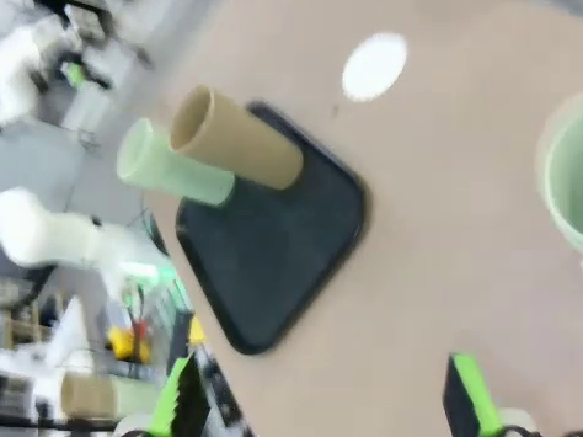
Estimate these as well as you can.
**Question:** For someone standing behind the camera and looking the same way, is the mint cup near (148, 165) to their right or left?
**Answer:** left

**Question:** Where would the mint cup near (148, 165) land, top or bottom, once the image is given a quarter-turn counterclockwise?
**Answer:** bottom

